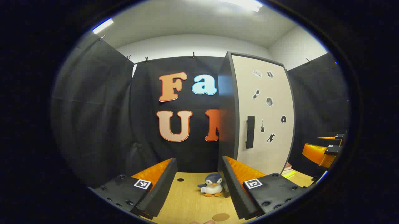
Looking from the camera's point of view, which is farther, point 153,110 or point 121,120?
point 153,110

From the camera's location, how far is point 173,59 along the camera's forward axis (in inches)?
37.65

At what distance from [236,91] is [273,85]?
0.22m

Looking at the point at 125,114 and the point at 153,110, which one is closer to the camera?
the point at 125,114

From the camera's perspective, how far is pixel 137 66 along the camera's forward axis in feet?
2.80

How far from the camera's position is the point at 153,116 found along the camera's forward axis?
0.86 meters

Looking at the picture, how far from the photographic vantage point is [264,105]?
0.37 metres

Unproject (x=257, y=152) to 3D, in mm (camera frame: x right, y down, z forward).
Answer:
(246, 192, 363)

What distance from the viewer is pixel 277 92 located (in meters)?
0.37

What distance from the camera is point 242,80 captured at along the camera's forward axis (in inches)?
15.04

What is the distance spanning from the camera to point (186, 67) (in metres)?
0.95

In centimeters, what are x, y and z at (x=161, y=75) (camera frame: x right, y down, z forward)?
(-41.5, -45.8, 92.1)

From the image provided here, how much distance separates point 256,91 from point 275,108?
5.42 inches

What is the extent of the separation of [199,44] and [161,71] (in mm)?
676

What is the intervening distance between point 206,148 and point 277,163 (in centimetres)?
60.9

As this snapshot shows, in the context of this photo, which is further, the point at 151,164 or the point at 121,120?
the point at 151,164

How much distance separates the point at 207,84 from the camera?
3.042ft
